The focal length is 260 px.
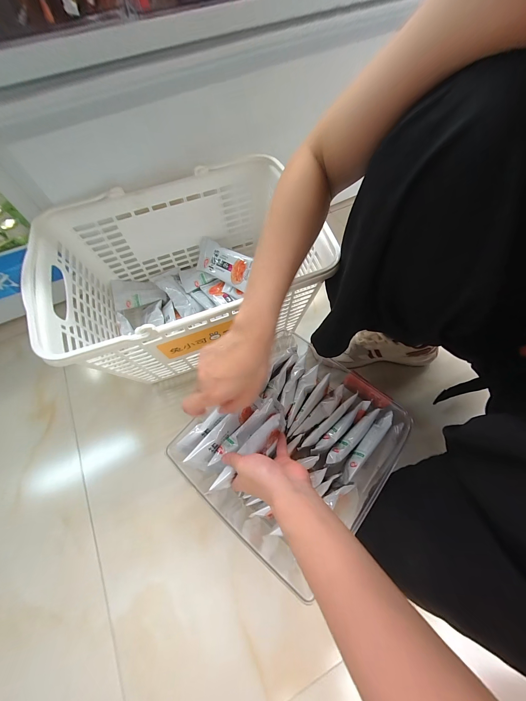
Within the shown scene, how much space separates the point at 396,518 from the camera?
0.285 meters

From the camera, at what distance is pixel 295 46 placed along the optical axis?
1.353 ft

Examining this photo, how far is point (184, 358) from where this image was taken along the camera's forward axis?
46.5 centimetres

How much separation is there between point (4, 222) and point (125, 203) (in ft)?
0.791

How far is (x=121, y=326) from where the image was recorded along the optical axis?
20.46 inches

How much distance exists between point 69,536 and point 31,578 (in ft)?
0.226

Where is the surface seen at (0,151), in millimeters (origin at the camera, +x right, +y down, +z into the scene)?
(-372, -281, 363)

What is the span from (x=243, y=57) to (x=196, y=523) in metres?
0.760

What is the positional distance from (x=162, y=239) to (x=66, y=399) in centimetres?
40.6

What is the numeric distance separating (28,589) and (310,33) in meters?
0.982

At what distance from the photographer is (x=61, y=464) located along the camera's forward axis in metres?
0.496

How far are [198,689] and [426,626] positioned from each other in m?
0.382

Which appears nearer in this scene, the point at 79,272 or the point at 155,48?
the point at 155,48

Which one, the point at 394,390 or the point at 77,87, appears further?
the point at 394,390

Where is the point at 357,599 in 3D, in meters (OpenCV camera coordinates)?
(0.069, 0.181, 0.187)

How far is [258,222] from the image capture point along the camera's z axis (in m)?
0.576

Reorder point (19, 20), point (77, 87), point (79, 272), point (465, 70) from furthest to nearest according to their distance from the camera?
point (79, 272)
point (77, 87)
point (19, 20)
point (465, 70)

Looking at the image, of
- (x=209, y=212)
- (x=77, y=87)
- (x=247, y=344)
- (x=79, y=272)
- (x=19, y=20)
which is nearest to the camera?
(x=247, y=344)

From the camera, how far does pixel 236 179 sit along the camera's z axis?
0.488 meters

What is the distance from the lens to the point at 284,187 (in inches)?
11.56

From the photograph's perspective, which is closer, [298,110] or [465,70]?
[465,70]

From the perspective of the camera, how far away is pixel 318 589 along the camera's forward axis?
19.7 centimetres

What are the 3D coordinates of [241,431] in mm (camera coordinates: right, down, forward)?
(-30, 117, 369)
